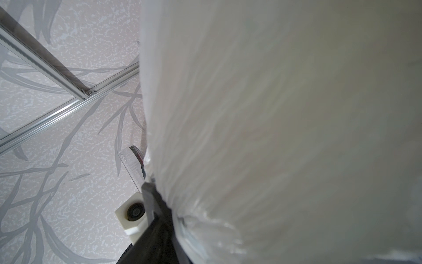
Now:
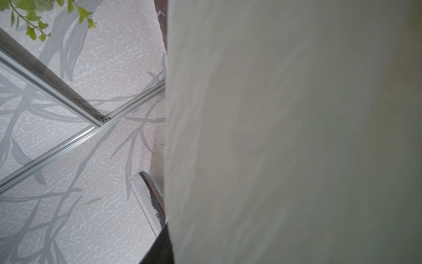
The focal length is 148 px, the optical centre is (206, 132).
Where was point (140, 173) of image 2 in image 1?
[130, 148]
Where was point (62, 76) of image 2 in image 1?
[37, 37]
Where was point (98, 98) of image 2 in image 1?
[81, 66]
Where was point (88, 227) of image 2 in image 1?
[77, 202]
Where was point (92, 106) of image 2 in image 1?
[75, 76]
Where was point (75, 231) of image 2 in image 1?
[63, 206]
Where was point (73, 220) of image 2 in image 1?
[61, 195]
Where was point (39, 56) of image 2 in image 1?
[7, 7]
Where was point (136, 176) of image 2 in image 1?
[126, 151]
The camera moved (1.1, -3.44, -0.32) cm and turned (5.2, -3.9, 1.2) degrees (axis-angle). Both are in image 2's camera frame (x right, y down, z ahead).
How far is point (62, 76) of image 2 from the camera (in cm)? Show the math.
In image 1: (37, 37)
Lens distortion: small, but non-square pixels can throw off triangulation
Depth ~ 45.8 cm
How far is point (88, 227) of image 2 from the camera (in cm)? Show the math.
In image 1: (77, 202)
Lens distortion: small, but non-square pixels can throw off triangulation
Depth ~ 56.3 cm
